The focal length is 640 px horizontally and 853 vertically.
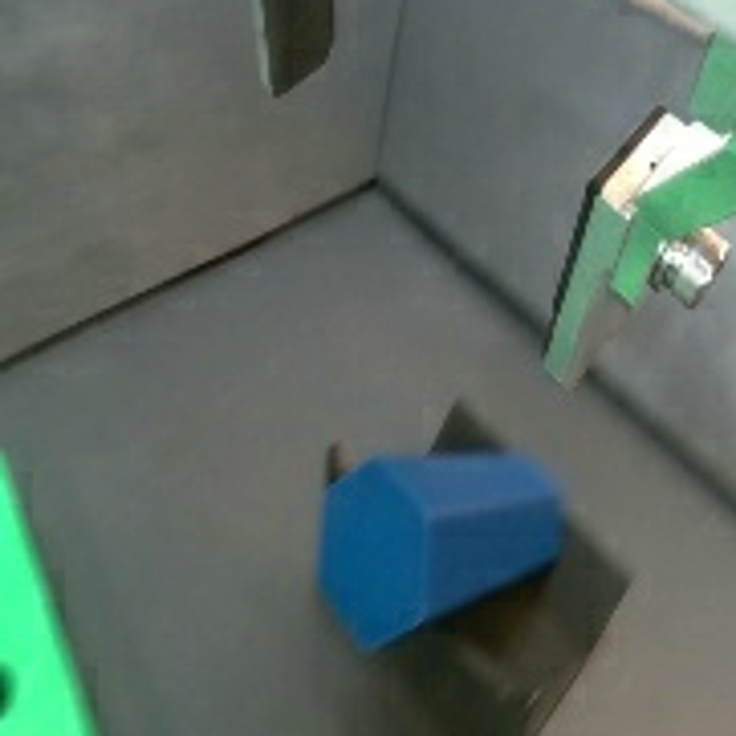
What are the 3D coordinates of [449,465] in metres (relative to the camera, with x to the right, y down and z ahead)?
(0.034, 0.030, 0.267)

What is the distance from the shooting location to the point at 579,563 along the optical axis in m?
0.335

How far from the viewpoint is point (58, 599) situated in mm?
328

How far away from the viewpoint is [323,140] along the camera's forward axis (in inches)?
21.10

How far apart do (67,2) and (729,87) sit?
17.94 inches

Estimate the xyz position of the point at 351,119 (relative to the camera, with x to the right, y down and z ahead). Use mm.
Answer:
(-14, -164, 553)

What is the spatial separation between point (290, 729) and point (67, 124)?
325 mm

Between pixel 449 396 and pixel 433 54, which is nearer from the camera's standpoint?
pixel 449 396

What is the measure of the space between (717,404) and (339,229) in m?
0.298

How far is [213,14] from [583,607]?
0.407 m

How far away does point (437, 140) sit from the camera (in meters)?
0.542

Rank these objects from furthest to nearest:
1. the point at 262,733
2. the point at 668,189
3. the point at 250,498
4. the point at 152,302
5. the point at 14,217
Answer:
the point at 152,302 → the point at 14,217 → the point at 250,498 → the point at 262,733 → the point at 668,189

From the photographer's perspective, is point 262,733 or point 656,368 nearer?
point 262,733

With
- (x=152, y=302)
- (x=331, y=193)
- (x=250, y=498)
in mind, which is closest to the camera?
(x=250, y=498)

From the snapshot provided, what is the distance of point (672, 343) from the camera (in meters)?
0.429

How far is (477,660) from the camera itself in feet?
0.866

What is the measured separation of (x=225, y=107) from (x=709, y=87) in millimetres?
444

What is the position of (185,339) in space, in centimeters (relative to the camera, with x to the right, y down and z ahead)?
(-12.6, -1.5, 44.1)

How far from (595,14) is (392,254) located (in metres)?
0.217

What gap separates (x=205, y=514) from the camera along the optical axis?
0.365 metres

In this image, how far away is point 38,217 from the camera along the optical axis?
41.6 cm

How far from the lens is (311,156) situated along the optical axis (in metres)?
0.529
